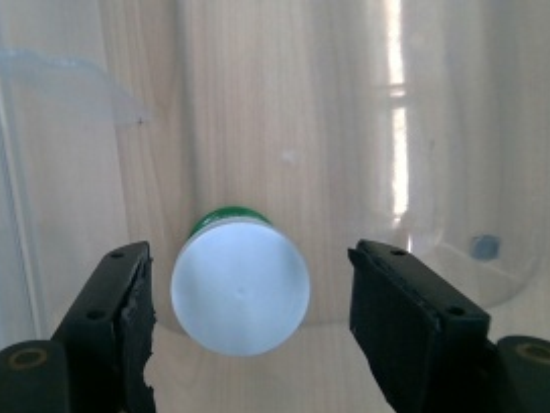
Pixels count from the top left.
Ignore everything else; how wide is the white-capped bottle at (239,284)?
About 4.0 cm.
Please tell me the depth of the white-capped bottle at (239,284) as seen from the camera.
About 12.5 cm.
